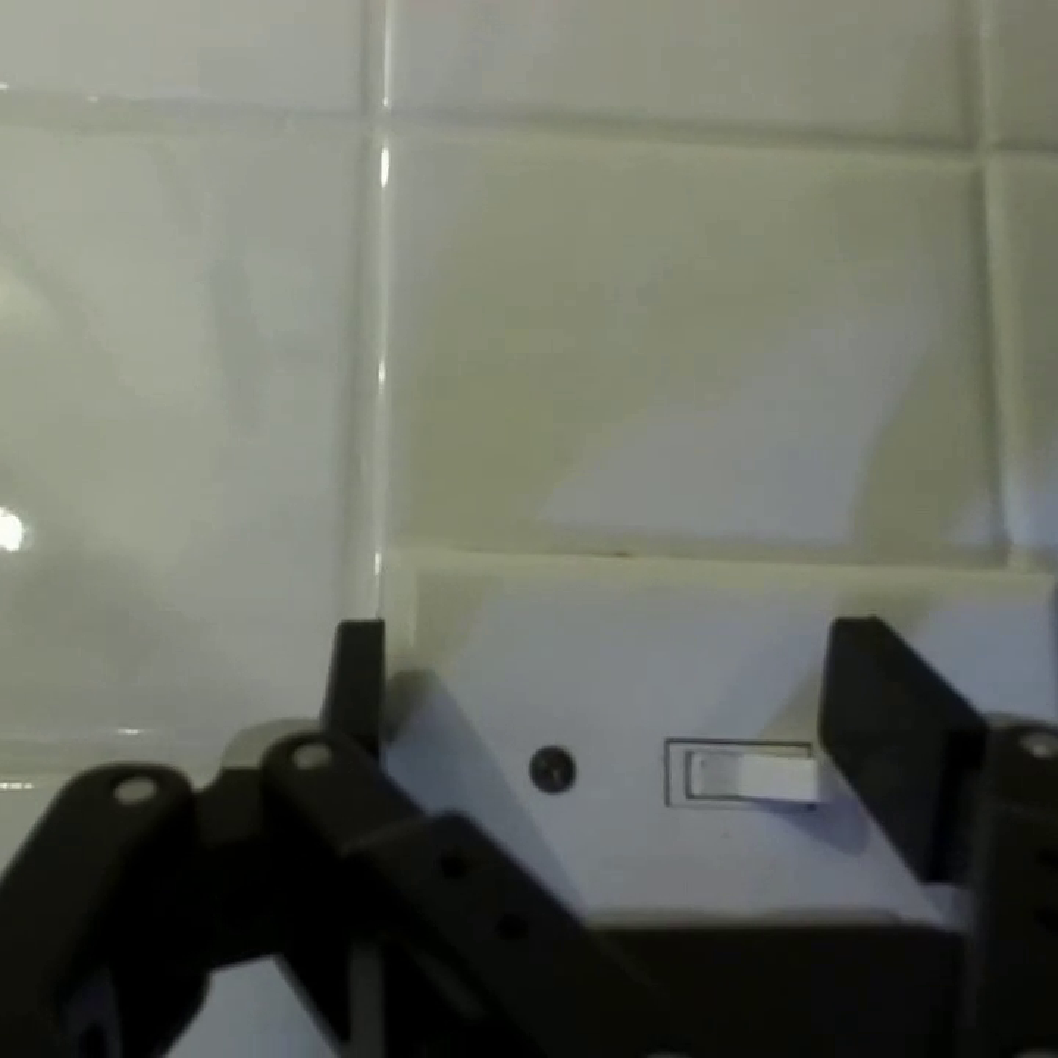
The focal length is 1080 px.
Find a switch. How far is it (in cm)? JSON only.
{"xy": [753, 775], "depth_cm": 16.9}
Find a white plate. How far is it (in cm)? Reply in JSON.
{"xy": [632, 648], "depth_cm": 17.4}
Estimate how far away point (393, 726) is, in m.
0.169
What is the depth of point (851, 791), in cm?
17.1
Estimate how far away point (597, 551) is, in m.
0.181
